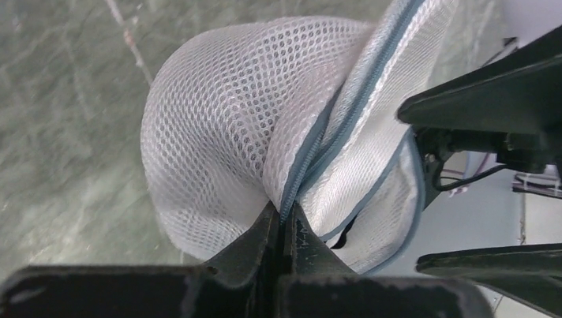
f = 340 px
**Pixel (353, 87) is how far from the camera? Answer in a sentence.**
The camera is separated from pixel (353, 87) by 12.1 centimetres.

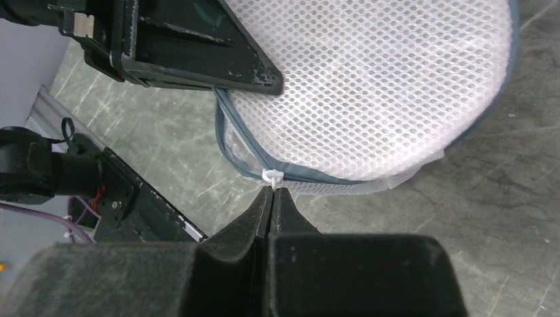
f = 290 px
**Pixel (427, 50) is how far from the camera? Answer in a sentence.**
The camera is separated from pixel (427, 50) by 14.9 centimetres.

